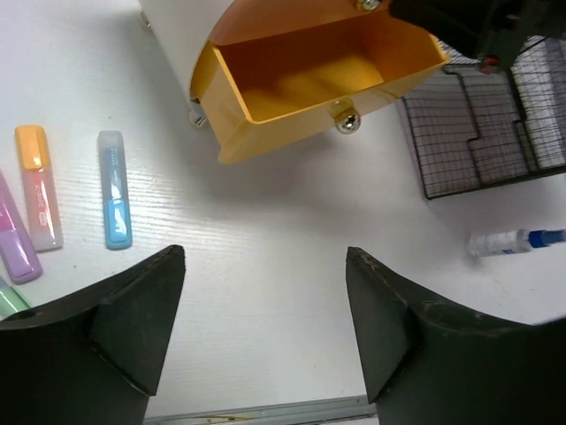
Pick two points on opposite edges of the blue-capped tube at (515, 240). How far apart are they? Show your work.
Physical size: about 3.2 cm
Endpoints: (514, 230), (517, 254)
Size in pixels = sqrt((517 - 514)^2 + (254 - 230)^2) = 24 px
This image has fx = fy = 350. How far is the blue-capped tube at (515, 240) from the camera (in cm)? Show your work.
Depth = focal length * physical size / size in pixels = 350 * 3.2 / 24 = 46.7 cm
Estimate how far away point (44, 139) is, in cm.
32.7
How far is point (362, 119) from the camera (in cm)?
49.1
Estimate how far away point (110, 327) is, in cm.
8.6
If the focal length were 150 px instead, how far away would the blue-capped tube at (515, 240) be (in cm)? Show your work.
Depth = focal length * physical size / size in pixels = 150 * 3.2 / 24 = 20.0 cm
